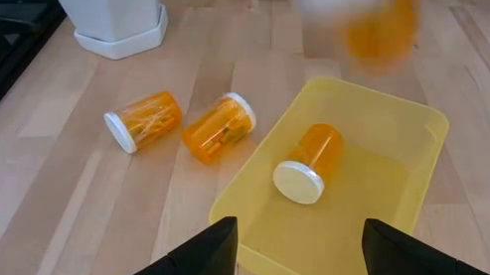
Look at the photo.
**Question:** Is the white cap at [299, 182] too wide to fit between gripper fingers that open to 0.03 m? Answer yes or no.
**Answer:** yes

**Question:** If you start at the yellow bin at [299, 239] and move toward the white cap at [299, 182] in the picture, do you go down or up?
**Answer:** up

